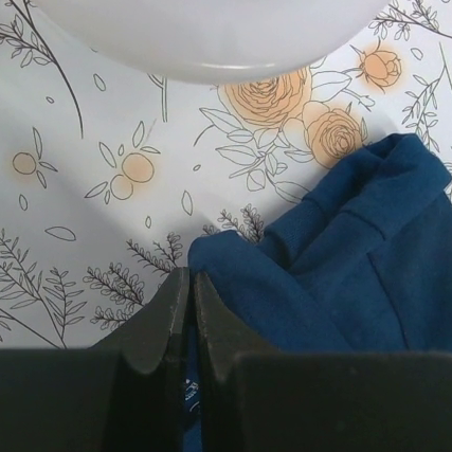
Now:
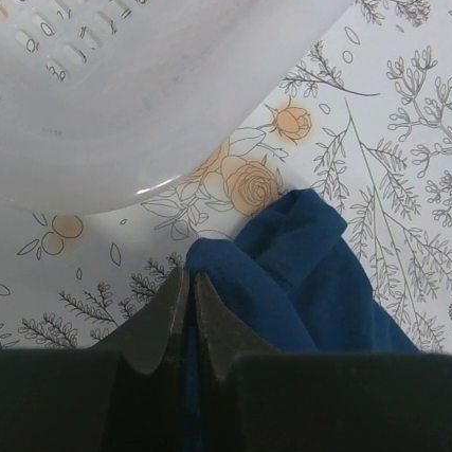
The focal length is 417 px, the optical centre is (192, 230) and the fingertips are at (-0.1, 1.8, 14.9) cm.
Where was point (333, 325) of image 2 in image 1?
[423, 291]
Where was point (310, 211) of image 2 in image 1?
[411, 157]
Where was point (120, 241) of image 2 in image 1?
[192, 189]
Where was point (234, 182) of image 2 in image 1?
[315, 131]
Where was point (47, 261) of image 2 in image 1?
[115, 207]
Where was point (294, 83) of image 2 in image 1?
[385, 23]
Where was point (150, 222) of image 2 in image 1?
[225, 170]
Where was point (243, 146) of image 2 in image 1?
[327, 91]
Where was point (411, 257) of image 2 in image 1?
out of view
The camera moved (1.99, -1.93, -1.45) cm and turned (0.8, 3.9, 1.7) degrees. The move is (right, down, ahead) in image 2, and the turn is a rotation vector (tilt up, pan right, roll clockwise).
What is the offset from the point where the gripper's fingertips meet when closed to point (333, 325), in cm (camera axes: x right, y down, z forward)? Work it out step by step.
Same point in image 1: (423, 291)
Lens distortion: small
Corrected for the turn = (423, 291) rotated by (-0.8, -3.9, -1.7) degrees = (389, 289)
Disparity in x = 389 - 333 = 56 px
Pixels from centre = 389 - 192 = 197 px
Depth = (focal length * move right - pixels from centre * move ahead) / disparity = (417 * 1.99 - 197 * (-1.45)) / 56 = (829.83 - (-285.65)) / 56 = 1115.48 / 56 = 19.9 cm
Right of the camera = (x - centre x) * depth / focal length = (333 - 192) * 19.9 / 417 = 6.7 cm
Down from the camera = (y - centre y) * depth / focal length = (325 - 230) * 19.9 / 417 = 4.5 cm
Offset = (right, down, depth) - fingertips = (6.7, 4.5, 19.9) - (-0.1, 1.8, 14.9) = (6.8, 2.7, 5.0) cm
Would the fingertips close on that exact spot? no
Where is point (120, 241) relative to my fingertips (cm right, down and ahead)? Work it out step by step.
Same point in image 1: (192, 189)
Lens distortion: small
Corrected for the turn = (192, 189) rotated by (-0.8, -3.9, -1.7) degrees = (162, 195)
Disparity in y = 195 - 241 = -46 px
Pixels from centre = 195 - 230 = -35 px
Depth = (focal length * move down - pixels from centre * move ahead) / disparity = (417 * (-1.93) - (-35) * (-1.45)) / (-46) = (-804.81 - 50.75) / (-46) = -855.56 / (-46) = 18.6 cm
Right of the camera = (x - centre x) * depth / focal length = (120 - 192) * 18.6 / 417 = -3.2 cm
Down from the camera = (y - centre y) * depth / focal length = (241 - 230) * 18.6 / 417 = 0.5 cm
Offset = (right, down, depth) - fingertips = (-3.2, 0.5, 18.6) - (-0.1, 1.8, 14.9) = (-3.1, -1.3, 3.7) cm
Would the fingertips close on that exact spot? no
